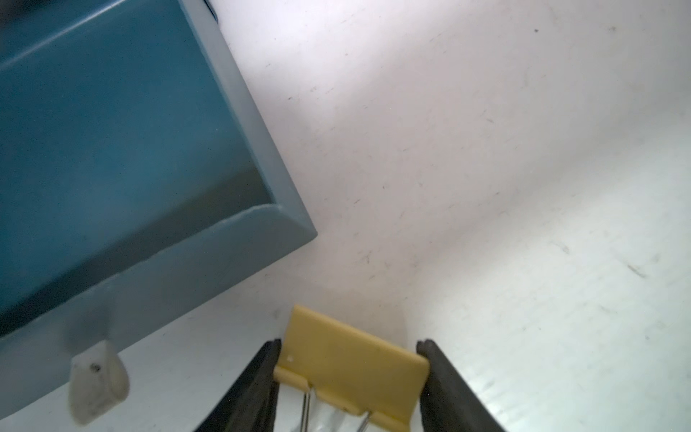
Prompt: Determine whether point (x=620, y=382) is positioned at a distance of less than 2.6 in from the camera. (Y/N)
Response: N

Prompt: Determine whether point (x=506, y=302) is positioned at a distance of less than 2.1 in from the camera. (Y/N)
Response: N

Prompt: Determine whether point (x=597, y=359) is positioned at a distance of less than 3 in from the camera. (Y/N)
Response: N

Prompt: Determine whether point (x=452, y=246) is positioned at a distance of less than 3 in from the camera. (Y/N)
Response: N

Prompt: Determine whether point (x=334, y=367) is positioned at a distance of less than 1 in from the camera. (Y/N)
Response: N

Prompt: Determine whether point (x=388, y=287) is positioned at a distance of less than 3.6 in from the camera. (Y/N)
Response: N

